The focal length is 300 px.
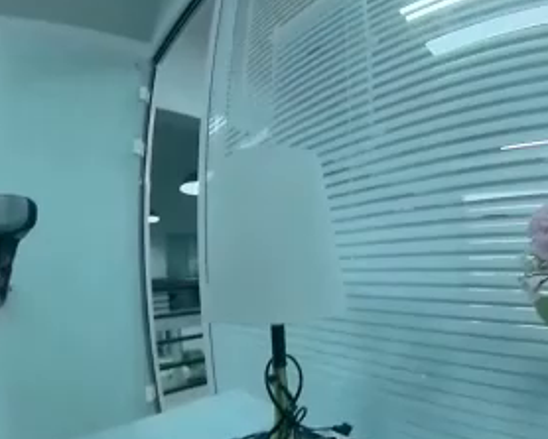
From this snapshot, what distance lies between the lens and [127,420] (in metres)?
1.333

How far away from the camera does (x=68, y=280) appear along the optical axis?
53.65 inches

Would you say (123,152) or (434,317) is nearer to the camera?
(434,317)

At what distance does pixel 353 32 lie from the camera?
1.874ft

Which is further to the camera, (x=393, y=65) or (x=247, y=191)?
(x=393, y=65)

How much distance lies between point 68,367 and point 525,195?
1.787m

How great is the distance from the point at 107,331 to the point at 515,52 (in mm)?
1796

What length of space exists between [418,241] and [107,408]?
5.544ft

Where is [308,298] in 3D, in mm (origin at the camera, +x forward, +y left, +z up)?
(264, -30, -71)

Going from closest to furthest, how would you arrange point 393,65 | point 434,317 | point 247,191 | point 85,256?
point 247,191, point 434,317, point 393,65, point 85,256

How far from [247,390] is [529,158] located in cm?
80.7

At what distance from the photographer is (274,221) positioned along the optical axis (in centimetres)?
28.4

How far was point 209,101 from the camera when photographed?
976 millimetres

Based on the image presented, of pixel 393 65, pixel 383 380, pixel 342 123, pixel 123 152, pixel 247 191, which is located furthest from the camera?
pixel 123 152

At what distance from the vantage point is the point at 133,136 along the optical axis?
66.22 inches

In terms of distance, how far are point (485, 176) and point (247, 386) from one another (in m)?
0.739

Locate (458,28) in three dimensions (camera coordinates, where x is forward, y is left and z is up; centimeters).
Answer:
(39.1, -26.4, 31.6)

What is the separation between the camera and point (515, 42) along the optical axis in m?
0.318

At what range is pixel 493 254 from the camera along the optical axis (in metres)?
0.318

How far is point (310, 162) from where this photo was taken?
0.304 meters

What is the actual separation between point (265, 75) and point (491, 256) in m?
0.707

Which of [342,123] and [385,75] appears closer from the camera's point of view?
[385,75]

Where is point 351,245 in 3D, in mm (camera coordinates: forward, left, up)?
(520, -138, -43)
